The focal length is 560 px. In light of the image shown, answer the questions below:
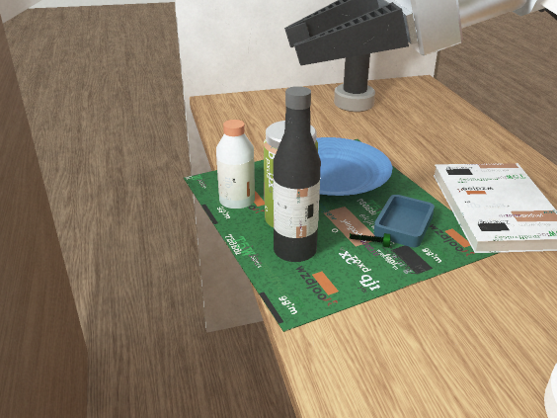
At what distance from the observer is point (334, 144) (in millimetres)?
997

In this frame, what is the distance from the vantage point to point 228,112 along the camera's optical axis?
1158 mm

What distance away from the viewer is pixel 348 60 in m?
1.13

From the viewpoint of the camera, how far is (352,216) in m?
0.84

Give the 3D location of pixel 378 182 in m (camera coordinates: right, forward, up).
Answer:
(0.161, 0.885, 0.043)

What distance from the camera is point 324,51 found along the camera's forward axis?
44.4 centimetres

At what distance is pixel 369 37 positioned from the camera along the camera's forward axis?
43.4 centimetres

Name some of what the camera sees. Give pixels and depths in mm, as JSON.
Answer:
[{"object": "bottle", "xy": [296, 182], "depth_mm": 679}, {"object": "book", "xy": [503, 209], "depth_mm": 816}, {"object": "tray", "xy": [404, 220], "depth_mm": 822}]

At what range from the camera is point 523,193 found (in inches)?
33.58

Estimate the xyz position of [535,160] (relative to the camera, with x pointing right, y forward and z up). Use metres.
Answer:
(0.470, 0.988, 0.088)

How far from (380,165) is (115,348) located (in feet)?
3.31

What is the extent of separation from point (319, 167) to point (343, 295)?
0.16 m

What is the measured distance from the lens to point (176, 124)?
2.79 m
